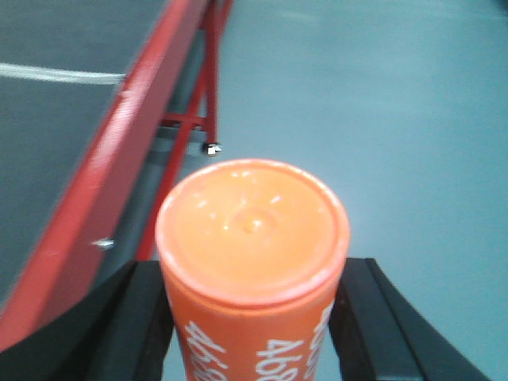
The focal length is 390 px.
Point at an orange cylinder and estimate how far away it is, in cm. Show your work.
Location: (252, 223)
Endpoints: (161, 269), (343, 269)
Apparent size = 343 − 161 = 182 px
True size ≈ 4.4 cm
Depth = focal length × true size / apparent size = 390 × 4.4 / 182 = 9.4 cm
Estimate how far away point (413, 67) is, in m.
2.02
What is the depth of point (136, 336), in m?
0.09
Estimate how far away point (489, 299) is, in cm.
125.5
